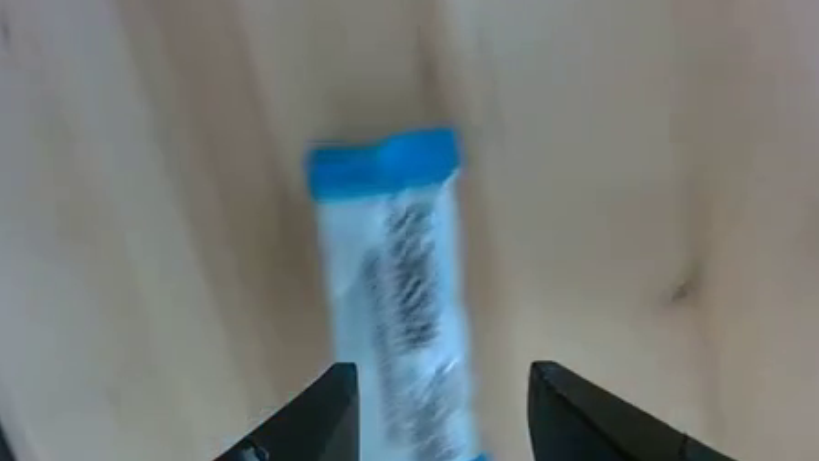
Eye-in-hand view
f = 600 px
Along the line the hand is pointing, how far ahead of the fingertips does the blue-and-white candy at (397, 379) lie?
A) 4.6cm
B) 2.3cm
B) 2.3cm
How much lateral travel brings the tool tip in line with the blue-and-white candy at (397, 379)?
1.2cm left.
